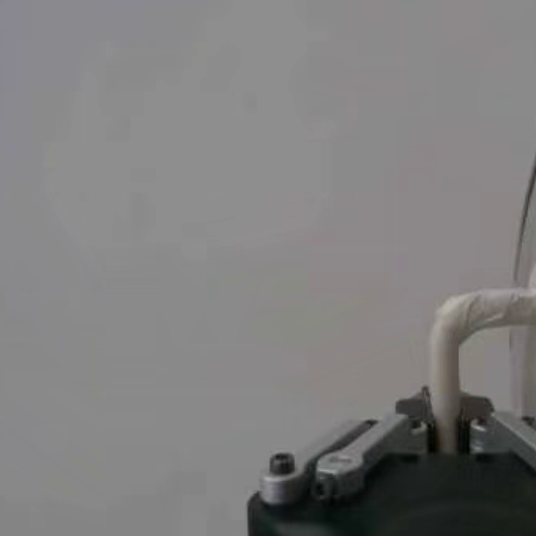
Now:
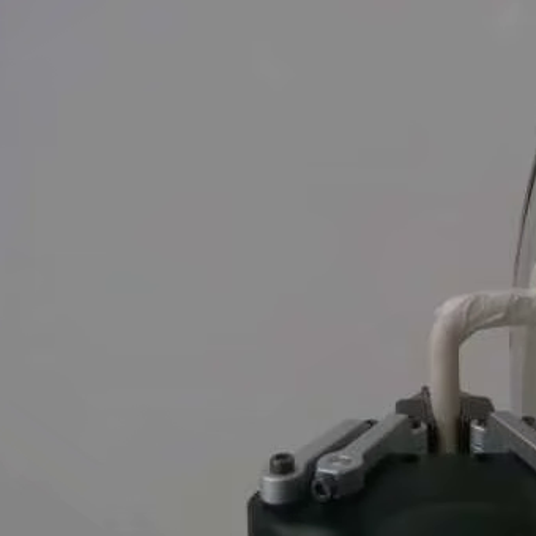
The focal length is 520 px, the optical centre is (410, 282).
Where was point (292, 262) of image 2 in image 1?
[387, 198]
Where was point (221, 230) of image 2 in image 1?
[325, 159]
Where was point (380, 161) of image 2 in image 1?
[481, 115]
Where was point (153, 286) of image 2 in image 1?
[257, 201]
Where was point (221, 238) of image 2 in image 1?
[324, 166]
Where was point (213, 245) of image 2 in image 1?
[316, 171]
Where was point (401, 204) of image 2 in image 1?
[496, 157]
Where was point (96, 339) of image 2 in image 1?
[199, 243]
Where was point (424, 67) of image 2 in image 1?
[534, 32]
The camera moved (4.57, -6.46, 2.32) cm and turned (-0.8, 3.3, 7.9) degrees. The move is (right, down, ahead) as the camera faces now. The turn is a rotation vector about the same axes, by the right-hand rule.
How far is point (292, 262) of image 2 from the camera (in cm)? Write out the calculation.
Match in image 1: (387, 198)
Lens distortion: small
With the camera's turn undone = (387, 198) rotated by (0.8, -3.3, -7.9) degrees = (345, 196)
Parallax in y = 196 - 262 = -66 px
Pixels from centre = 196 - 282 = -86 px
Depth = (focal length × move down - pixels from centre × move ahead) / parallax = (520 × (-6.46) - (-86) × 2.32) / (-66) = (-3359.2 - (-199.52)) / (-66) = -3159.68 / (-66) = 47.9 cm
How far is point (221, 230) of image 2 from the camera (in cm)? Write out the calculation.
Match in image 1: (325, 159)
Lens distortion: small
With the camera's turn undone = (325, 159) rotated by (0.8, -3.3, -7.9) degrees = (277, 165)
Parallax in y = 165 - 230 = -65 px
Pixels from centre = 165 - 282 = -117 px
Depth = (focal length × move down - pixels from centre × move ahead) / parallax = (520 × (-6.46) - (-117) × 2.32) / (-65) = (-3359.2 - (-271.44)) / (-65) = -3087.76 / (-65) = 47.5 cm
